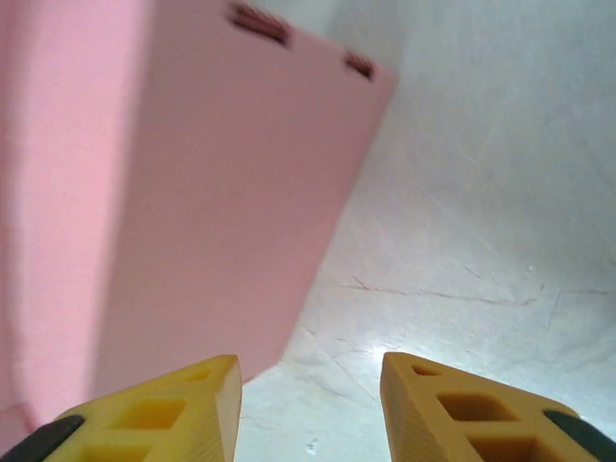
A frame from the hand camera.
<question>Measure the spot at pixel (x=60, y=133) to the spot at pixel (x=150, y=218), straight line. In mm, please.</question>
<answer>28 millimeters</answer>
<question>Tell me the distance from the viewpoint to the spot at pixel (x=150, y=218). In mm, please.</question>
<answer>88 millimeters</answer>
<question>The spot at pixel (x=60, y=133) is how far from the camera in mm?</question>
<answer>86 millimeters</answer>
